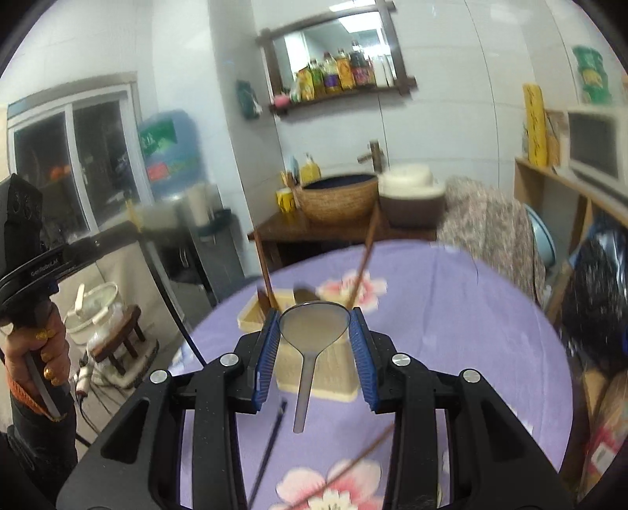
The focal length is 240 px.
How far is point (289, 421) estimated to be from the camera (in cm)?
28.9

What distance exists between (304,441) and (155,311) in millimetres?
1156

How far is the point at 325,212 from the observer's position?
913mm

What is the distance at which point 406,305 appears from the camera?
456 millimetres

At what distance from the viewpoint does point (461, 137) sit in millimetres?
906

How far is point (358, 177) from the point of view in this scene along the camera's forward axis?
111.9cm

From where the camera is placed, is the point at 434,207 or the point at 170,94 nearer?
the point at 434,207

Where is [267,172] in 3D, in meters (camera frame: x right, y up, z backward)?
(-0.244, 0.421, -1.196)

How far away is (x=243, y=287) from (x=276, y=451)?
3.121ft

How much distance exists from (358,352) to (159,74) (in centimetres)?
157.4

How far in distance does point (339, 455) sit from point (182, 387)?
280 mm

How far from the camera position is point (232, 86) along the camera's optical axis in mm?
877

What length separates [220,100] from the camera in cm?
84.1

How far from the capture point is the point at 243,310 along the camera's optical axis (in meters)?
0.551

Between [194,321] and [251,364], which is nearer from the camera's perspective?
[251,364]

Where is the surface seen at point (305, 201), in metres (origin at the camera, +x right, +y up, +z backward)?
(-0.038, 0.204, -0.940)

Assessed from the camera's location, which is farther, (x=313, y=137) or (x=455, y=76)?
(x=313, y=137)

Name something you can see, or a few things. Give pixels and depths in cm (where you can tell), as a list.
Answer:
- holder (319, 377)
- spoon (314, 326): 12.5 cm
- counter (451, 314): 39.8 cm
